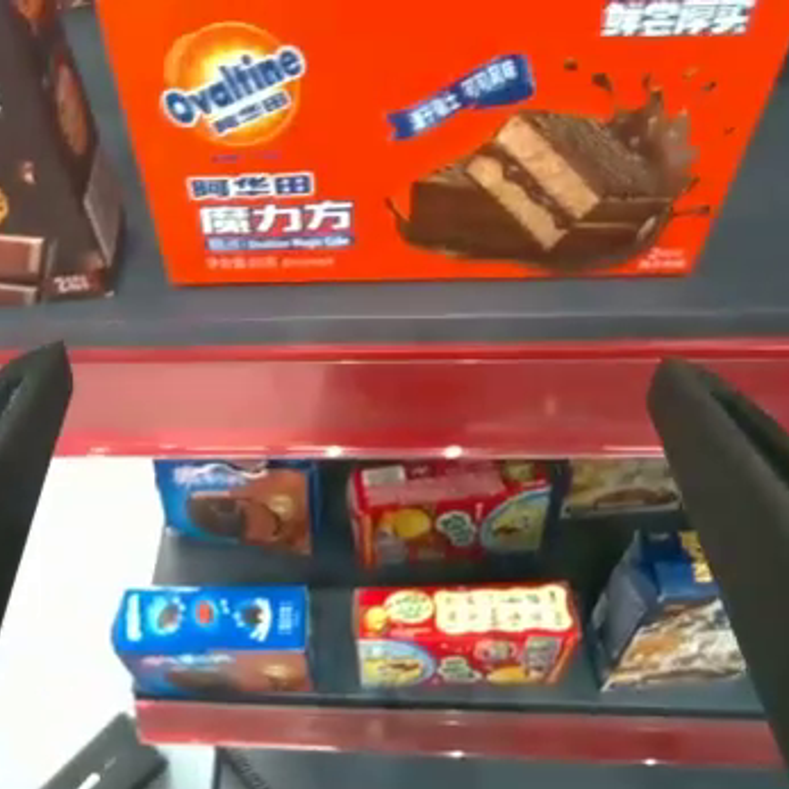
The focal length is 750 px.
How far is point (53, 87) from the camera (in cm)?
14.9
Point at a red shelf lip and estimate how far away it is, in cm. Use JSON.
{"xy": [544, 737], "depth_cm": 45.5}
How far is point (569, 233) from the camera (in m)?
0.166
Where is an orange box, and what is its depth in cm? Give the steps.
Position in the image: (383, 137)
Endpoints: (135, 142), (746, 142)
Span in the image = 746 - 135 = 611 px
Actual span ≈ 12.1 cm
Distance = focal length · actual span / span in the image = 750 · 12.1 / 611 = 14.9 cm
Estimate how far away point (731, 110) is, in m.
0.142
